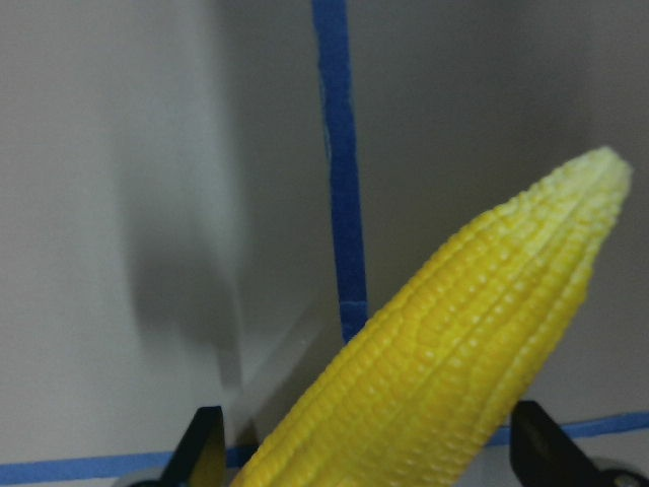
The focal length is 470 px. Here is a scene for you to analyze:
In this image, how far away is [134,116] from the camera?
149 millimetres

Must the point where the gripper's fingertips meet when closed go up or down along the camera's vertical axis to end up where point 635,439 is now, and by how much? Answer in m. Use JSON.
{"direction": "down", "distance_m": 0.020}

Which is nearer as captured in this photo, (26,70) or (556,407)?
(26,70)

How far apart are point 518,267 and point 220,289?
9.8cm

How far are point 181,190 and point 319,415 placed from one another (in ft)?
0.277

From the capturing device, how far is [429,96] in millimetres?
149

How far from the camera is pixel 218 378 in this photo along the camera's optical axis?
0.175m

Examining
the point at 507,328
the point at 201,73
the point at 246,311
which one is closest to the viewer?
the point at 507,328

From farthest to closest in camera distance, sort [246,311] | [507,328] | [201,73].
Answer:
[246,311] > [201,73] > [507,328]

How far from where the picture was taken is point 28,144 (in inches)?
5.95

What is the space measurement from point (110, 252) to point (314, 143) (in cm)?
7.9

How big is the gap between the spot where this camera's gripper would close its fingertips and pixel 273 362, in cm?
3.8

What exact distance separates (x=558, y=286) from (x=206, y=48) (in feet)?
0.406

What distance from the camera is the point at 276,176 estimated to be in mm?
155

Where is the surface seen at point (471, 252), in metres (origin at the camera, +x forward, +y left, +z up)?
(0.133, -0.041, -0.002)

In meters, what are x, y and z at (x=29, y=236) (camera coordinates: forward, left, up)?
(0.159, 0.101, 0.003)

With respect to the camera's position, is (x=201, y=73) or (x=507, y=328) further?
(x=201, y=73)

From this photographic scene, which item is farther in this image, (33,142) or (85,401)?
(85,401)

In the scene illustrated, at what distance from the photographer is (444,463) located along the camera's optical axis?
13.1 cm

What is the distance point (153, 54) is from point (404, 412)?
12.9 cm

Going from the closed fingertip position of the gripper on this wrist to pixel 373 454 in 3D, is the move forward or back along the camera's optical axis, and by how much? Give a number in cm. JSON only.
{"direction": "back", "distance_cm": 3.0}

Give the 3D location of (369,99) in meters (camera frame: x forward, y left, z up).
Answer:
(0.149, -0.013, 0.046)

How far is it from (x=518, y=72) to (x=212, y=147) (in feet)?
0.329

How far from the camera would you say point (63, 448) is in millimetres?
181

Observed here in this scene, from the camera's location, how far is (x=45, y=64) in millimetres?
145

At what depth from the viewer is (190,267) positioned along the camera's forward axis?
0.163 m

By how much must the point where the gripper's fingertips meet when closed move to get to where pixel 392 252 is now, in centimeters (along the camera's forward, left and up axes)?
(0.2, -1.0, 5.5)
